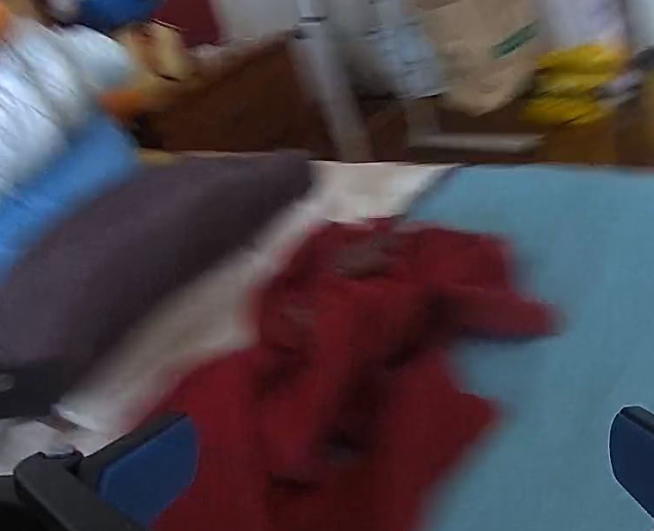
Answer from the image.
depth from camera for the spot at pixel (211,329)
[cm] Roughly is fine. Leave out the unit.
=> 60
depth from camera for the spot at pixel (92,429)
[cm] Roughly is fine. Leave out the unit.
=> 52
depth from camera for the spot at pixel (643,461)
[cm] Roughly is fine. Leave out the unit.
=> 11
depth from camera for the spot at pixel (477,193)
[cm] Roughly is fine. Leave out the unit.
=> 70
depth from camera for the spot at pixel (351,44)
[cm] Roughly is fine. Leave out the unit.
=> 202
